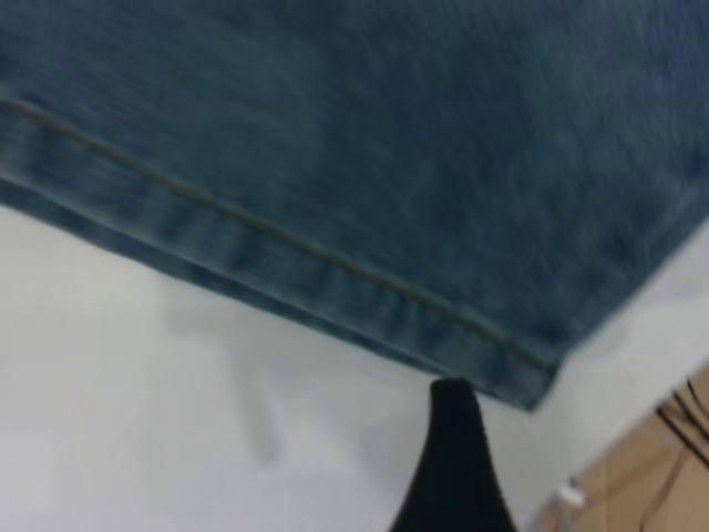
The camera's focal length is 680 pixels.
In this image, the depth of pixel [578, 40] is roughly 158 millimetres.
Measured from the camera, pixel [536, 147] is 169 millimetres away.
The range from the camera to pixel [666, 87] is 162 millimetres.
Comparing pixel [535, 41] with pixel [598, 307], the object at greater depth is pixel [598, 307].
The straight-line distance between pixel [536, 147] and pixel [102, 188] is 107 millimetres.
